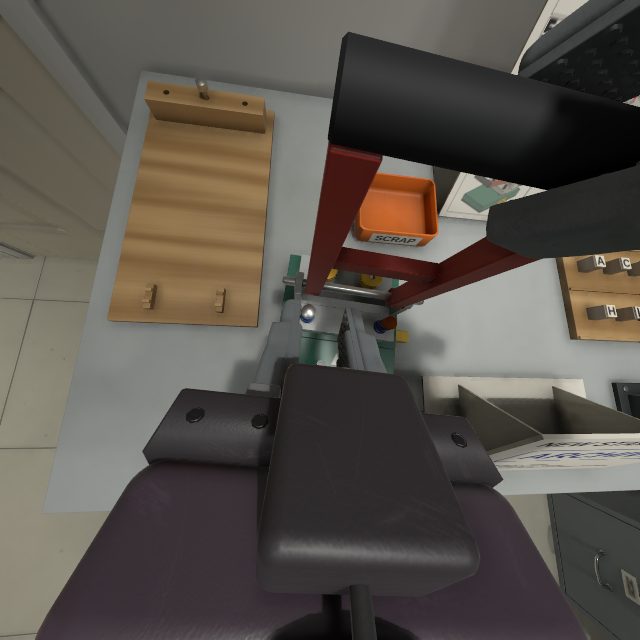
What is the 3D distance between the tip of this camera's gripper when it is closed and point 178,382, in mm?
209

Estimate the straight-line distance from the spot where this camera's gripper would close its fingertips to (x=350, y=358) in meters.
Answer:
0.054

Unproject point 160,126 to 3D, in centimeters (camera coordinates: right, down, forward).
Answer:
(-22.2, -26.9, 31.2)

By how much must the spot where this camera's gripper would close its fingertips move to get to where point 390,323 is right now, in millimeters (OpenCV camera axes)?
(67, 3, 57)

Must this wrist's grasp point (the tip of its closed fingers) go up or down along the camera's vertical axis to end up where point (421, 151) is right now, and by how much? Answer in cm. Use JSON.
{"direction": "up", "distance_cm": 4.0}

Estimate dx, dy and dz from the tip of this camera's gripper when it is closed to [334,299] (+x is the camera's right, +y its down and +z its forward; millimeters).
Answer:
(16, -23, 85)

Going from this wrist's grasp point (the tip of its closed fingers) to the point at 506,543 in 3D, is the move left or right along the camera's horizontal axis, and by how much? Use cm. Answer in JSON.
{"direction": "right", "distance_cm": 4.1}

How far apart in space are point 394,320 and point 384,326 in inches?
0.43

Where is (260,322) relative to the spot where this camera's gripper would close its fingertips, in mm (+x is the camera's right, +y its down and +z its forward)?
(-76, 3, 127)

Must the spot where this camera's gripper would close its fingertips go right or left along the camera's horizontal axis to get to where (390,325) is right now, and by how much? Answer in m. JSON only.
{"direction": "right", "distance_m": 0.067}

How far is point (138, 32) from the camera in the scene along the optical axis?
0.309 m

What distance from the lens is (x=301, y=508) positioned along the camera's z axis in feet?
0.104

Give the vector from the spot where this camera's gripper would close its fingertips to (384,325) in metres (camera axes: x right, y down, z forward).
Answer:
(0.062, 0.005, 0.059)

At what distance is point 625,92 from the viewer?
6.1cm

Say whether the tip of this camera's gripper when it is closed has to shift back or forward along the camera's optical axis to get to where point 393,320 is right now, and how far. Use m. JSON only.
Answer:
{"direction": "forward", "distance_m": 0.057}

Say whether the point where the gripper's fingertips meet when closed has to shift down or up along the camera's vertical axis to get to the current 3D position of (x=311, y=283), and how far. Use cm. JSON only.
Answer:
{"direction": "up", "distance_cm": 2.9}

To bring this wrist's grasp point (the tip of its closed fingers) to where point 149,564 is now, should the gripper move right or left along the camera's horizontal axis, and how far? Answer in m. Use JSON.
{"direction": "left", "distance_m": 0.030}

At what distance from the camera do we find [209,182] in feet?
0.999
